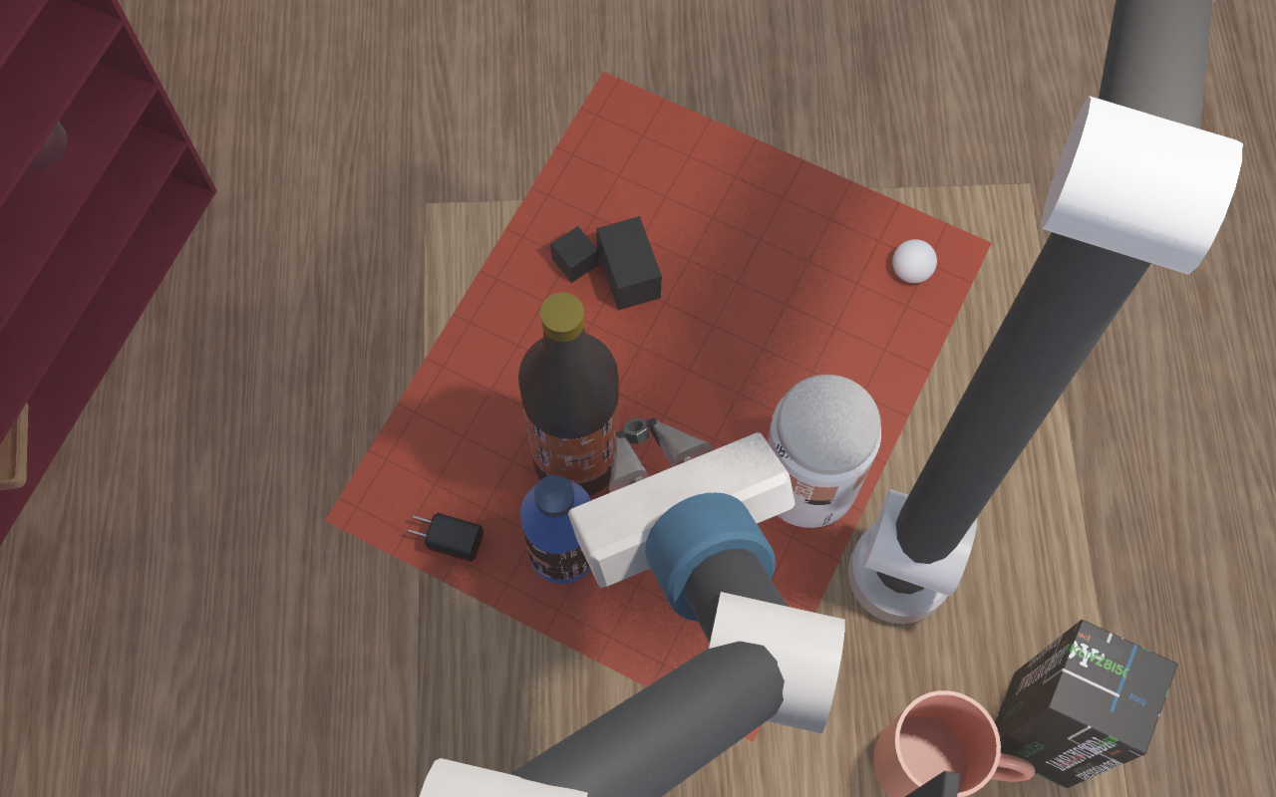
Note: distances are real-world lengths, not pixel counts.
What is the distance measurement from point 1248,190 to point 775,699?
1.90 metres

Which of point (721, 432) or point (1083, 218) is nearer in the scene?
point (1083, 218)

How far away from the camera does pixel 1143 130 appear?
0.66m

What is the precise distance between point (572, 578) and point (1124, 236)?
66.4 cm

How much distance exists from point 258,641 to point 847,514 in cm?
112.4

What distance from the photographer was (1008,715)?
1.15m

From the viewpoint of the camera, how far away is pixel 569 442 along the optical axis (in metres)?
1.14

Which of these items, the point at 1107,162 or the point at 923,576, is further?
the point at 923,576

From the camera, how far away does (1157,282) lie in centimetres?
231.1

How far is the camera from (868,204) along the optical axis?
4.529 ft

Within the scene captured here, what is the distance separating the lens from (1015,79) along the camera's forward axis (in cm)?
244.9

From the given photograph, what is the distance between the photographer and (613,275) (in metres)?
1.30

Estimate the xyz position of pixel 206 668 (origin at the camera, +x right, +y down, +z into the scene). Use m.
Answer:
(-0.612, 0.384, 2.077)

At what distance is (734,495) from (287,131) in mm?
1699

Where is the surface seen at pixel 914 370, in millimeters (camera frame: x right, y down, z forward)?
(249, -26, 1318)

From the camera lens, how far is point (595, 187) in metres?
1.39

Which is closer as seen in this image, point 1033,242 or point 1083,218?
point 1083,218

